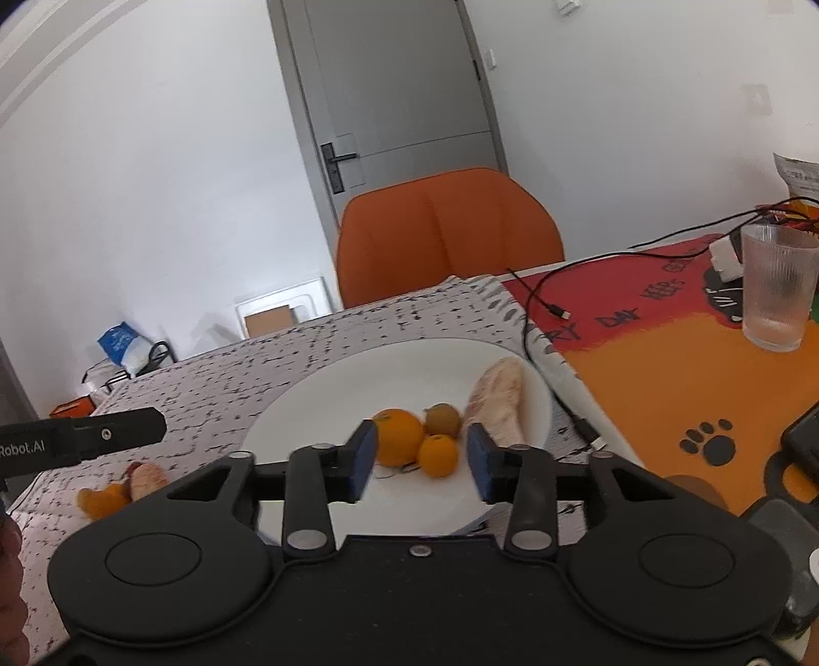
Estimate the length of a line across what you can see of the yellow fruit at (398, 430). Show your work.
Real size: about 3.6 cm
Opposite edges: (396, 409), (402, 465)
Apparent size = sqrt((402 - 396)^2 + (465 - 409)^2) = 56 px
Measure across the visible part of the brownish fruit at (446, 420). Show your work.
Real size: about 2.3 cm
Opposite edges: (425, 419), (460, 421)
Apparent size = sqrt((460 - 425)^2 + (421 - 419)^2) = 35 px
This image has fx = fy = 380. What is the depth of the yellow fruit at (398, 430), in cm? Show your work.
Distance from the camera = focal length * real size / apparent size = 380 * 3.6 / 56 = 24.4 cm
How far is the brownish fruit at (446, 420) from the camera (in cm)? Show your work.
Distance from the camera = focal length * real size / apparent size = 380 * 2.3 / 35 = 25.0 cm
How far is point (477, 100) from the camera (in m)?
1.51
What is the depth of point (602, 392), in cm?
26.9
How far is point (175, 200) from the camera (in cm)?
148.9
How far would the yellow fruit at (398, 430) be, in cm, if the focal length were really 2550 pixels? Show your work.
Distance from the camera = focal length * real size / apparent size = 2550 * 3.6 / 56 = 163.9 cm
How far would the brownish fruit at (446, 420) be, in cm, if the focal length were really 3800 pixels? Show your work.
Distance from the camera = focal length * real size / apparent size = 3800 * 2.3 / 35 = 249.7 cm
